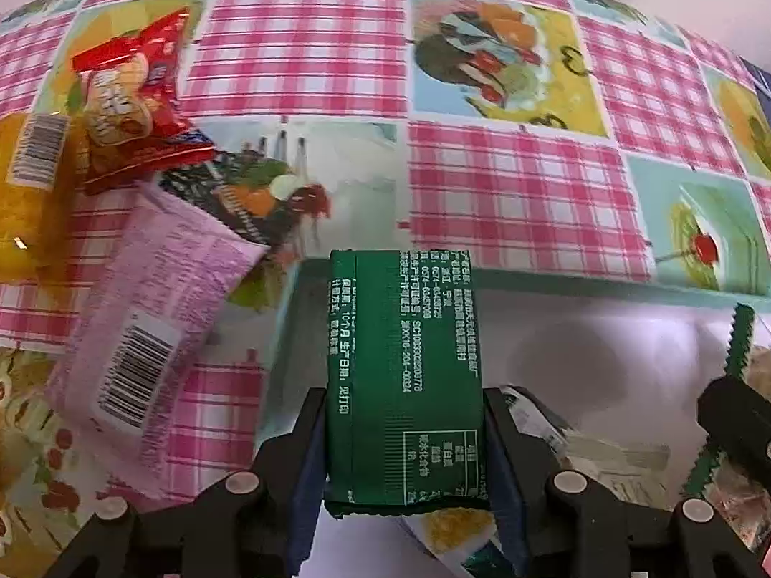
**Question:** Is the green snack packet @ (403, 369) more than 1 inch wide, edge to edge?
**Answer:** Yep

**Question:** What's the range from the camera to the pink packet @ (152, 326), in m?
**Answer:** 0.131 meters

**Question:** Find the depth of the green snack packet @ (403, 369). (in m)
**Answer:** 0.109 meters

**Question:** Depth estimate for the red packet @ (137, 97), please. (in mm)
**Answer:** 152 millimeters

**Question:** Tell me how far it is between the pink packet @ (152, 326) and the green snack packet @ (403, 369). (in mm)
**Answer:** 87 millimeters

